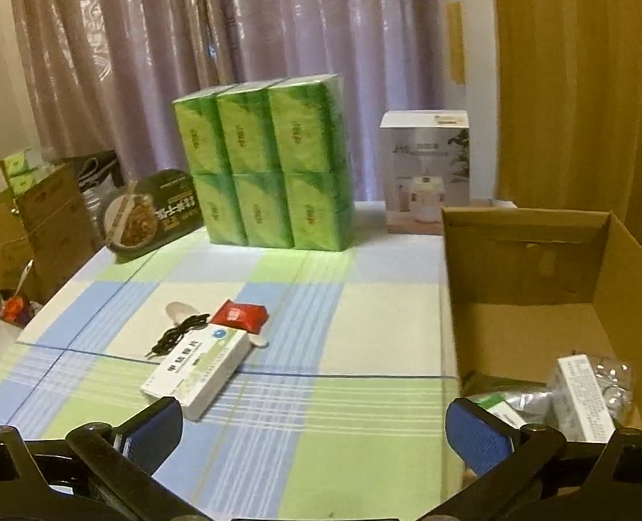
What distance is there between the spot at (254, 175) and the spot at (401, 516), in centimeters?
50.8 centimeters
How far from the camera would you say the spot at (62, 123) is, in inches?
67.4 inches
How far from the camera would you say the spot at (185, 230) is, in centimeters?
78.1 centimeters
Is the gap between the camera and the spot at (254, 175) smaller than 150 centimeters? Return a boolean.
true
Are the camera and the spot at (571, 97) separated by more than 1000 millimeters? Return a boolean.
false
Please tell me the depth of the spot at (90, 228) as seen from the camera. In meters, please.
1.490 meters
